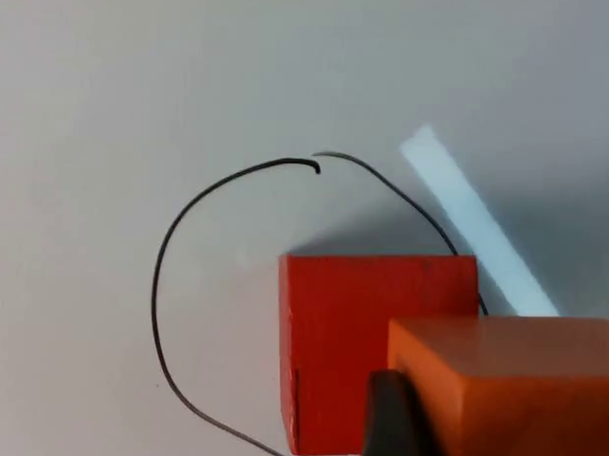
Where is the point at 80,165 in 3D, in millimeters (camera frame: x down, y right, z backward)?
(-21, -76, -206)

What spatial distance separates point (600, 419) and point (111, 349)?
0.159 m

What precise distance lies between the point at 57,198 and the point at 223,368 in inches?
3.16

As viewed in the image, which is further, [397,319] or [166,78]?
[166,78]

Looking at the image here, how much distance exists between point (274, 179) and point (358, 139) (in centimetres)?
3.3

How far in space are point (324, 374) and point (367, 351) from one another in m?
0.013

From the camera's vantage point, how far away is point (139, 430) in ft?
0.664

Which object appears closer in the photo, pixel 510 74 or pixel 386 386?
pixel 386 386

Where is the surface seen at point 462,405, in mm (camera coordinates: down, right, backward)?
(26, 23, -88)

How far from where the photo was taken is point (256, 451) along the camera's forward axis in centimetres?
20.5

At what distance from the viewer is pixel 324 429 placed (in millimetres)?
152

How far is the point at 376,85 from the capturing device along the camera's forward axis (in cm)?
21.6

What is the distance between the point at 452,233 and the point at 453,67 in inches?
2.36

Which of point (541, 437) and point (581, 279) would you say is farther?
point (581, 279)

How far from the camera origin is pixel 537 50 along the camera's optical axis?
0.727ft

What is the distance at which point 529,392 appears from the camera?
0.087m

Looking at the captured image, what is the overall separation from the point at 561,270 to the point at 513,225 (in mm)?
24

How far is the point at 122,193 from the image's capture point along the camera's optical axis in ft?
0.678

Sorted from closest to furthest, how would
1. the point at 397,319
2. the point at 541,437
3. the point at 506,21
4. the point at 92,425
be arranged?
1. the point at 541,437
2. the point at 397,319
3. the point at 92,425
4. the point at 506,21

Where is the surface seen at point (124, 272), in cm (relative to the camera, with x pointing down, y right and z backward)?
(1.5, -6.1, -20.5)

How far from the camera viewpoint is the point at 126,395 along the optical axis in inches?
7.98

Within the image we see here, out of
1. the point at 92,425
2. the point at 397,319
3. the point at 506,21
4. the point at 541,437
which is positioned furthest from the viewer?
the point at 506,21

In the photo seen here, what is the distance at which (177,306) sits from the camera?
8.09 inches
